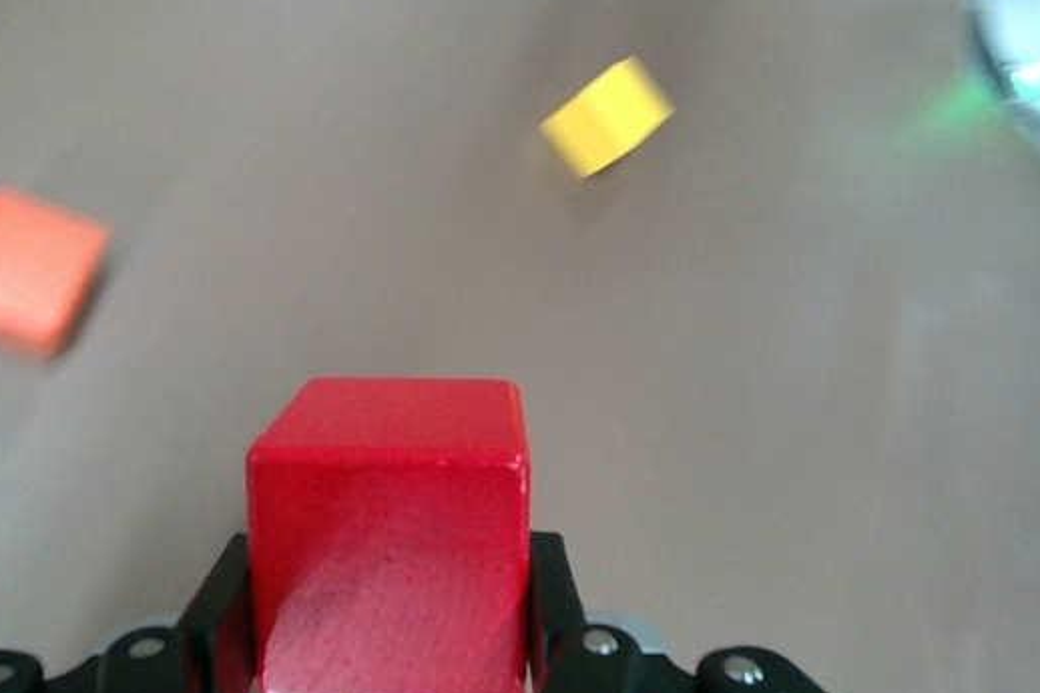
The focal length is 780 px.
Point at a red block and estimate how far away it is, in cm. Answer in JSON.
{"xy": [388, 483], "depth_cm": 13.2}
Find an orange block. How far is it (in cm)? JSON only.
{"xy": [15, 276], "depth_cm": 32.5}
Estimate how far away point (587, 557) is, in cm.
46.0
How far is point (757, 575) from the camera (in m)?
0.513
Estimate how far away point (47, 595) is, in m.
0.336
